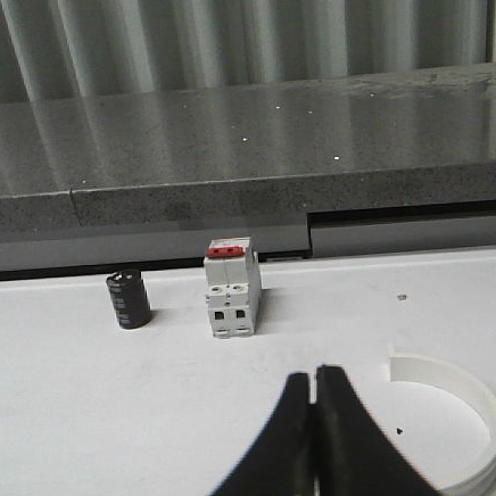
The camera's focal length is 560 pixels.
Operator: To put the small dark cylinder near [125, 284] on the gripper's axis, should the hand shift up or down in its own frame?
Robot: Down
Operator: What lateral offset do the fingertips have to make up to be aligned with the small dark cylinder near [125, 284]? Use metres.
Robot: Left: 0.164 m
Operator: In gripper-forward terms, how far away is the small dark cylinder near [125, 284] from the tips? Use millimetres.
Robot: 343 mm
